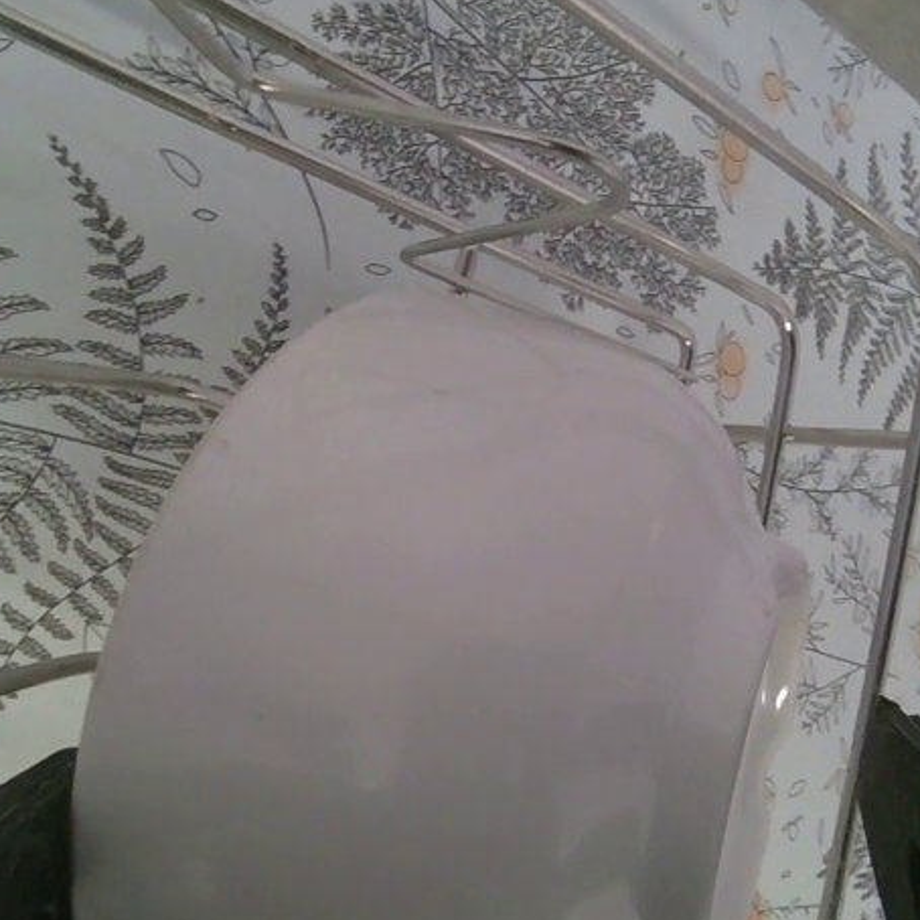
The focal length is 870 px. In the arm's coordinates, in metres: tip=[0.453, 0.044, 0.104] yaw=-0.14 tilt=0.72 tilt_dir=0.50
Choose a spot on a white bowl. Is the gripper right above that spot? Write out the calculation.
White bowl: pixel (463, 641)
Spot straight below the gripper: (491, 795)
Error right in the image ≈ -0.010 m
Error up in the image ≈ 0.021 m
Image right, in the arm's axes = (cos(yaw), sin(yaw)) = (cos(-0.14), sin(-0.14)) = (0.990, -0.140)
Image up, in the arm's axes = (-sin(yaw), cos(yaw)) = (0.140, 0.990)
Move = error right * image right + error up * image up = -0.010 * (0.990, -0.140) + 0.021 * (0.140, 0.990) = (-0.007, 0.022) m
Goal = tip + move = (0.453, 0.044) + (-0.007, 0.022) = (0.446, 0.066) m
Distance to move = sqrt((-0.007)^2 + 0.022^2) = 0.023 m
Lined up (within 0.02 m)? 0.023 >= 0.02, so no
